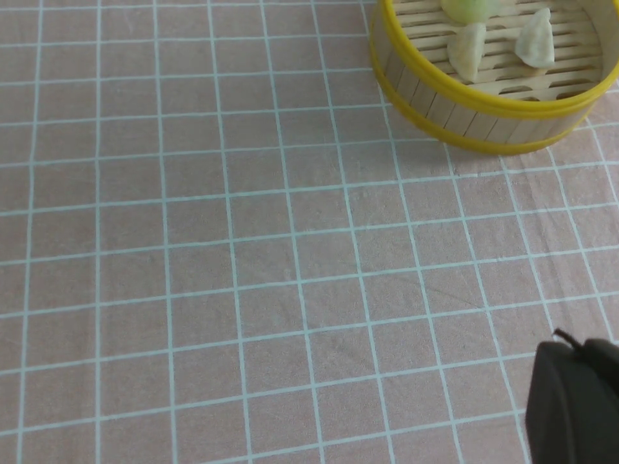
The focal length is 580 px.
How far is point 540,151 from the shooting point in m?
0.53

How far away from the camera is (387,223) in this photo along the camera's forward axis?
1.574 ft

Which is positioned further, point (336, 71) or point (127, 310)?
point (336, 71)

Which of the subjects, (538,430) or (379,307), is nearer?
(538,430)

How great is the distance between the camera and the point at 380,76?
52.4 centimetres

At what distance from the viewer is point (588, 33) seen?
532 mm

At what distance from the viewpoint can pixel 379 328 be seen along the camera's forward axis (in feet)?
1.45

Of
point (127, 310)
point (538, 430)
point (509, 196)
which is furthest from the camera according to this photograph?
point (509, 196)

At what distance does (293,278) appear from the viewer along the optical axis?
451mm

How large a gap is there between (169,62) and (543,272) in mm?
370

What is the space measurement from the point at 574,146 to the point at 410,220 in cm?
19.0

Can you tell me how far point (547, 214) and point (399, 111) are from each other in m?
0.16

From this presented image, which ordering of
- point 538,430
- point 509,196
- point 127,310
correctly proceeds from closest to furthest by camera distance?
point 538,430
point 127,310
point 509,196

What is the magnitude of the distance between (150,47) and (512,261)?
0.37m

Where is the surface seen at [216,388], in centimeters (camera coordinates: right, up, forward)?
(-6.5, -11.0, 41.2)

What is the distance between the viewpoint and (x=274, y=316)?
0.44 meters

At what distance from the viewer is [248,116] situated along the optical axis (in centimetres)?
50.8

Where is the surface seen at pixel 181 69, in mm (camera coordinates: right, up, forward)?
(-111, 142, 522)

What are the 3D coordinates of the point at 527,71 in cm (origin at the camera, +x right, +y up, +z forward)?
(19.6, 14.5, 51.8)

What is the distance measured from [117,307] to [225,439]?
0.12 m

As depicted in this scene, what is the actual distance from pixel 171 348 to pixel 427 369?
18.7cm

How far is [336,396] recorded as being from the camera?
0.42 m

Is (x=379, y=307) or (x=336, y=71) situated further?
(x=336, y=71)
